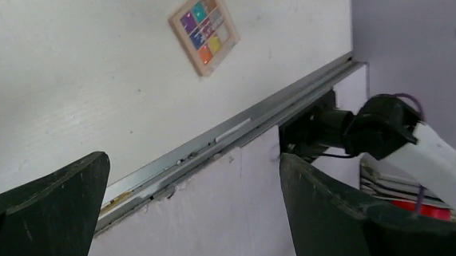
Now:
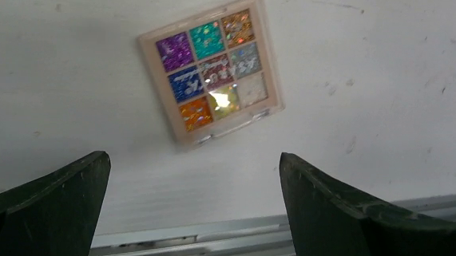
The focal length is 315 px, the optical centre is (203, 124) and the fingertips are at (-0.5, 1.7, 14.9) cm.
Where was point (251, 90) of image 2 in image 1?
[223, 34]
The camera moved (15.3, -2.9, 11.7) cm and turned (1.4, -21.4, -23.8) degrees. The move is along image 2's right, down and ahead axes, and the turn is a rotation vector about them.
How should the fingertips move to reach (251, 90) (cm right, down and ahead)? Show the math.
Same point in image 1: (223, 34)
Lens distortion: small
Corrected for the turn = (223, 34) rotated by (-1.4, 21.4, 23.8) degrees = (385, 75)
Shift in x = 385 - 251 = 134 px
Pixels from centre = 385 - 203 = 182 px
Depth = (focal length * move right - pixels from centre * move ahead) / shift = (315 * 15.3 - 182 * 11.7) / 134 = (4819.5 - 2129.4) / 134 = 2690.1 / 134 = 20.1 cm
Right of the camera = (x - centre x) * depth / focal length = (251 - 203) * 20.1 / 315 = 3.1 cm
Down from the camera = (y - centre y) * depth / focal length = (90 - 124) * 20.1 / 315 = -2.2 cm
Offset = (right, down, depth) - fingertips = (3.1, -2.2, 20.1) - (-0.5, 1.7, 14.9) = (3.6, -3.9, 5.2) cm
Would the fingertips close on that exact spot? no
